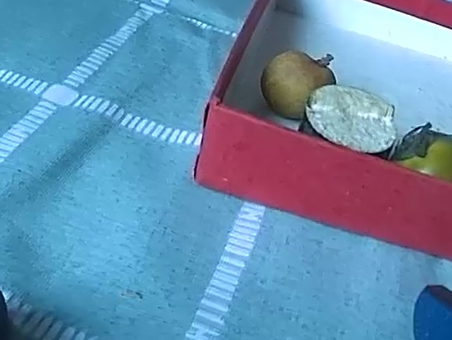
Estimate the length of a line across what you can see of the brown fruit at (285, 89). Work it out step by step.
Physical size: about 2.7 cm
Edges: (269, 107), (314, 59)
Size in pixels = sqrt((314 - 269)^2 + (107 - 59)^2) = 66 px
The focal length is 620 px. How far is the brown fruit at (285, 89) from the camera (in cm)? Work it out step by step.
Depth = focal length * physical size / size in pixels = 620 * 2.7 / 66 = 25.4 cm
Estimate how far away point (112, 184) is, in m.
0.21
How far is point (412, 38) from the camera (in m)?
0.35
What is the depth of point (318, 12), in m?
0.36
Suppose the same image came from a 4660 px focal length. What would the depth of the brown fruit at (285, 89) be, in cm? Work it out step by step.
Depth = focal length * physical size / size in pixels = 4660 * 2.7 / 66 = 190.6 cm
